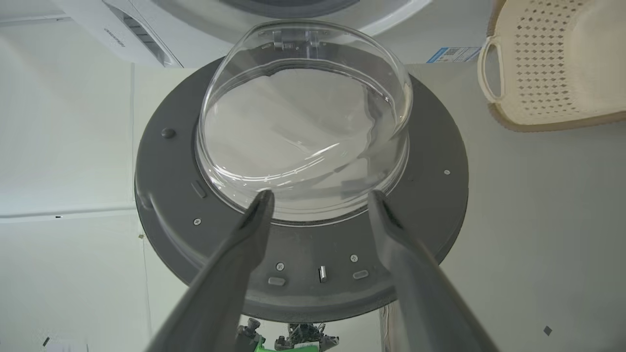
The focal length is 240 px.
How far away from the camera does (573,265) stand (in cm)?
38.1

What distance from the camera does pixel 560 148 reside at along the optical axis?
1.393 ft

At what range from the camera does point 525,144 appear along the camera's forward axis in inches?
19.52

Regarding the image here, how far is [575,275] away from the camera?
1.233 feet

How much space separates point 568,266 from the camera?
390 mm

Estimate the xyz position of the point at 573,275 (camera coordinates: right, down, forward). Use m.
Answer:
(0.440, 0.171, 0.378)

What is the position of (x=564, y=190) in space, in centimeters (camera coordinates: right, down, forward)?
(45.2, 2.9, 41.1)

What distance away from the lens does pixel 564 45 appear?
1.035 feet

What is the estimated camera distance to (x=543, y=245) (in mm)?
439

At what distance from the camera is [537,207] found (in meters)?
0.458

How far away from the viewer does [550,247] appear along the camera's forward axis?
42.4 cm

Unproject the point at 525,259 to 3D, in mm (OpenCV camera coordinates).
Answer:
(434, 173, 471)

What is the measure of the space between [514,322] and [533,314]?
45mm
